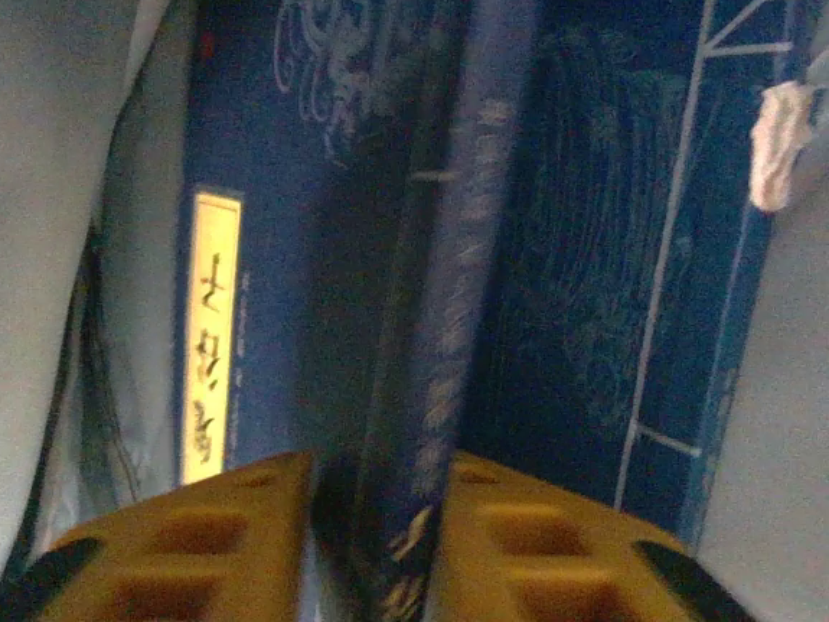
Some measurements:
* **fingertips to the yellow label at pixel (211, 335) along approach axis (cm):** 5.1
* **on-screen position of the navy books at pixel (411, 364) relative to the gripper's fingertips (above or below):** above
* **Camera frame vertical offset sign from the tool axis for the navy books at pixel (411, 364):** up
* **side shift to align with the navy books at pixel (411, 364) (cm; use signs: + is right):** +0.4
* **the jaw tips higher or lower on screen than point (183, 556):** higher
